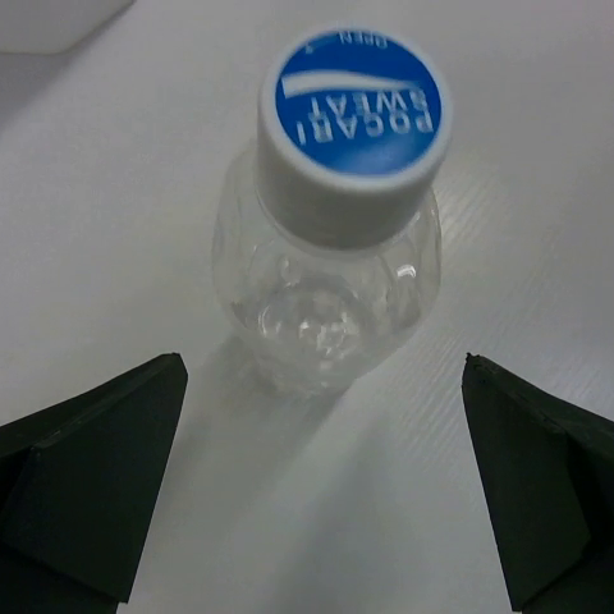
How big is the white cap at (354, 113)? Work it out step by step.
Physical size ≈ 3.3 cm
Edges: (349, 248), (358, 29)
Size in pixels = √((358 - 349)² + (248 - 29)²) = 219 px
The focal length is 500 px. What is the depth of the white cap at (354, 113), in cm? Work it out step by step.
Depth = focal length × physical size / size in pixels = 500 × 3.3 / 219 = 7.5 cm
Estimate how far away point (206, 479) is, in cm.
25.2
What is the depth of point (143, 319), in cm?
26.5
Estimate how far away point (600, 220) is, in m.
0.307
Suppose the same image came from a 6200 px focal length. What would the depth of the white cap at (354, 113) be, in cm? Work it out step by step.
Depth = focal length × physical size / size in pixels = 6200 × 3.3 / 219 = 93.4 cm
